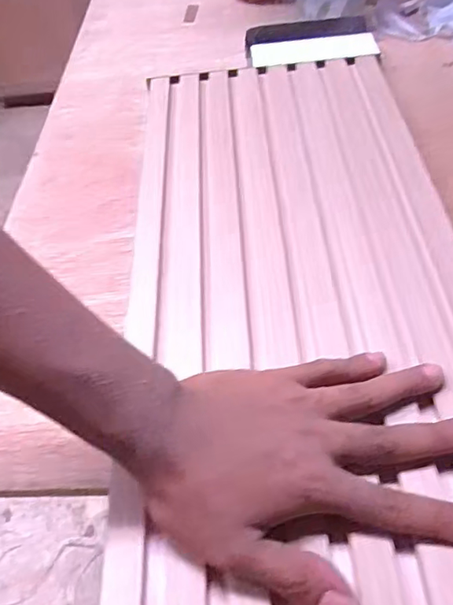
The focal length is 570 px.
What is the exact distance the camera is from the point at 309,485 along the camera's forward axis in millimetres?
285

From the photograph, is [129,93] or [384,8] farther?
[384,8]

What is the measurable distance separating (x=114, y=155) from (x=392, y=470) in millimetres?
409

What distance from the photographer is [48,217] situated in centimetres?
52.3

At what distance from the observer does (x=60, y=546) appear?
3.802 ft

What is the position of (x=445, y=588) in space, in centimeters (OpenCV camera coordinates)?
(10.7, 14.0, 28.6)

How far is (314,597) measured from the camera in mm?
268

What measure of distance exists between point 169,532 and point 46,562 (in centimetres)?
100.6

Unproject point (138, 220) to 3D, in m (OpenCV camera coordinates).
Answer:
(-0.078, -0.072, 0.500)

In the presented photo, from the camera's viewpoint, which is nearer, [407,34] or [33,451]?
[33,451]

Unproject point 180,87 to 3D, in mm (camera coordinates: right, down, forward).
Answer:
(-50, -234, 616)

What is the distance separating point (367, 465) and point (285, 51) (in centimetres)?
52.2

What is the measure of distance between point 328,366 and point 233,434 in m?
0.081

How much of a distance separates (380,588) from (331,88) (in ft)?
1.663

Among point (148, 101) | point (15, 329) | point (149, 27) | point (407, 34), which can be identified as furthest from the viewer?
point (149, 27)

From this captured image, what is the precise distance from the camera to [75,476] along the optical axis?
13.92 inches

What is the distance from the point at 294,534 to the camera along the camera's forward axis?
0.293m

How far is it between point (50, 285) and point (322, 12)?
580 mm

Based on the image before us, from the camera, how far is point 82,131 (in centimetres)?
61.1

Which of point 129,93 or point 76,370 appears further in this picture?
point 129,93

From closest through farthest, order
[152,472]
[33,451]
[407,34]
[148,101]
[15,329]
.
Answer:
[15,329]
[152,472]
[33,451]
[148,101]
[407,34]

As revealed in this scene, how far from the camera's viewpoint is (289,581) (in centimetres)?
26.9

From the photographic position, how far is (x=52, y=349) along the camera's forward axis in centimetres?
26.2
